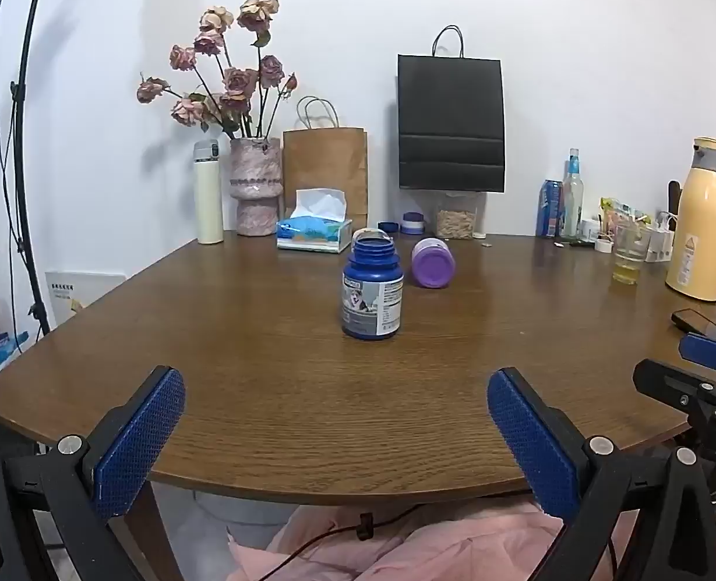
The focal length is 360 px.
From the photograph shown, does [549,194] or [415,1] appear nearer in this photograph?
[415,1]

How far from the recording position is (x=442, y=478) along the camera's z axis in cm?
20.4

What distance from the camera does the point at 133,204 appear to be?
906mm

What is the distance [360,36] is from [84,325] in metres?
0.886

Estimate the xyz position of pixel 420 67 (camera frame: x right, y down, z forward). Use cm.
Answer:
(15.3, -50.7, 70.2)

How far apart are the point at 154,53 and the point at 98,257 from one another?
678mm

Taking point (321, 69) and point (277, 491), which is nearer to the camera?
point (277, 491)

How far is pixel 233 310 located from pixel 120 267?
81.5 cm

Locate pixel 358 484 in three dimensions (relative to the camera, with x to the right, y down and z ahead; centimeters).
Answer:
(0.2, 12.1, 20.0)

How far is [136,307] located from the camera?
419 millimetres

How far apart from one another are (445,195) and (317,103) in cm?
40.3

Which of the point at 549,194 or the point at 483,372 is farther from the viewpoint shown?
the point at 549,194

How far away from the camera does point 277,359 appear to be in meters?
0.334

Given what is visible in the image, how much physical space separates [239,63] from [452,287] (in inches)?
31.07

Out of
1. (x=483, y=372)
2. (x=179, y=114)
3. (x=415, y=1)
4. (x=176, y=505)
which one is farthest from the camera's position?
(x=176, y=505)

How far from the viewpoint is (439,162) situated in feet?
2.526

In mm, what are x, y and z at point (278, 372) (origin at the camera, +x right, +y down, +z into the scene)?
(-71, 75, 314)

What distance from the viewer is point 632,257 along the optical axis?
21.50 inches

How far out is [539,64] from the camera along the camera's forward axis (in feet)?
2.538

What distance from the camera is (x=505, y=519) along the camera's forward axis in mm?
206

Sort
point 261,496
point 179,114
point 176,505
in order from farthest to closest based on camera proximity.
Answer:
point 176,505 > point 179,114 > point 261,496

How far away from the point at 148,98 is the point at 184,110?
153 millimetres

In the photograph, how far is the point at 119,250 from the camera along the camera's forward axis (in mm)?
955
